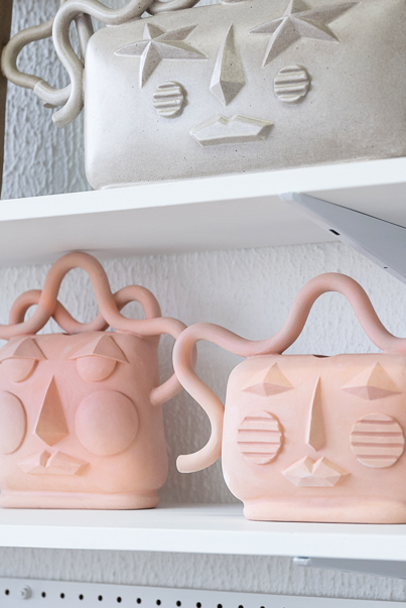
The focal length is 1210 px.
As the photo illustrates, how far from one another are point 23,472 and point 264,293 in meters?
0.29

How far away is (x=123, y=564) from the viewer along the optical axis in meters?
1.27

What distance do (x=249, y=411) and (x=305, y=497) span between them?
83 millimetres

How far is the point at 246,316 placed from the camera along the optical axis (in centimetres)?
121

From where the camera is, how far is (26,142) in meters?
1.36

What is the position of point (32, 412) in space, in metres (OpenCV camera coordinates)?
(-0.16, 0.10, 1.14)

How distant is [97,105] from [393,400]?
360 mm

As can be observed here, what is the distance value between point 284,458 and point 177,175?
25cm

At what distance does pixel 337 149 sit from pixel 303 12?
0.11 m

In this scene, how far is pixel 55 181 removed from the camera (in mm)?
1327

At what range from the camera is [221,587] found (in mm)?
1198

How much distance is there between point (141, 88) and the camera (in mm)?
1023

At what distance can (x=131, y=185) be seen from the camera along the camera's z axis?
1025 mm

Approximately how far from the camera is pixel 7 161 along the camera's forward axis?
137 centimetres

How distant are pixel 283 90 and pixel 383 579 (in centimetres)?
47

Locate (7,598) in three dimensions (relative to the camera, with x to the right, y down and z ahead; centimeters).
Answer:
(-21, 32, 132)

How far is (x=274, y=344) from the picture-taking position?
1.03 meters

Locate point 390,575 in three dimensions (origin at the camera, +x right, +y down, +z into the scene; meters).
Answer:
(0.17, 0.25, 1.07)
